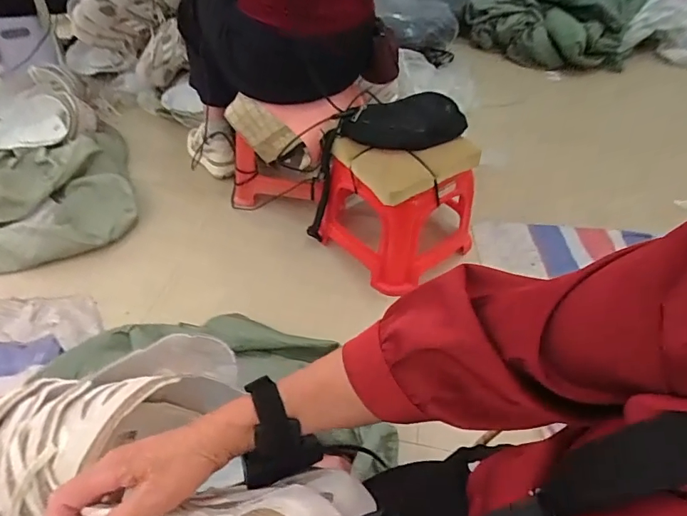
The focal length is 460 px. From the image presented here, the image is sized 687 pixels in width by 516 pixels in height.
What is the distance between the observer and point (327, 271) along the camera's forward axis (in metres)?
1.292

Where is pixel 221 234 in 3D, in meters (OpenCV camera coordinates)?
(-0.330, -0.065, 1.260)

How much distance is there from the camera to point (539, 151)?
132.7 cm

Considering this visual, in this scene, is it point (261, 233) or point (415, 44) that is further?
point (415, 44)

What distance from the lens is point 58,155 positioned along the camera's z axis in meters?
1.391

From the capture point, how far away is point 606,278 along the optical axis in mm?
272

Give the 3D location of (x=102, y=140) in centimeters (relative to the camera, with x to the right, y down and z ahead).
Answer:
(-75.6, -36.7, 145.6)

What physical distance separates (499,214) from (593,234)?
26.5 centimetres

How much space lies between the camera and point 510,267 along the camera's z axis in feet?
3.834

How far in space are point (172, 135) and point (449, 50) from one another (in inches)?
43.58

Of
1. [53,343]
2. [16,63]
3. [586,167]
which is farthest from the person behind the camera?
[16,63]

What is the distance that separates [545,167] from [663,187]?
0.453m

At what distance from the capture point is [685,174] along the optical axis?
1467mm

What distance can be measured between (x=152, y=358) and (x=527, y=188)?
3.904 feet

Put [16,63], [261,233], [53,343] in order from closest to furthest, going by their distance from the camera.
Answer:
1. [53,343]
2. [261,233]
3. [16,63]

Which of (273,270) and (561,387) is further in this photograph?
(273,270)

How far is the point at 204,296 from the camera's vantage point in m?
1.271

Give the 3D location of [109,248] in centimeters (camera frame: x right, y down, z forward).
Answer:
(-59.2, -2.4, 117.4)

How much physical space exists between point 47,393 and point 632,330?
51.7 centimetres

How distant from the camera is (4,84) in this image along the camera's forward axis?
6.023ft

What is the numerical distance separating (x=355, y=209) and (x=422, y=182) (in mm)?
409

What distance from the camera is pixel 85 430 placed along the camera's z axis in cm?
41.4

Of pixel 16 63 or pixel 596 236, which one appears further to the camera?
pixel 16 63
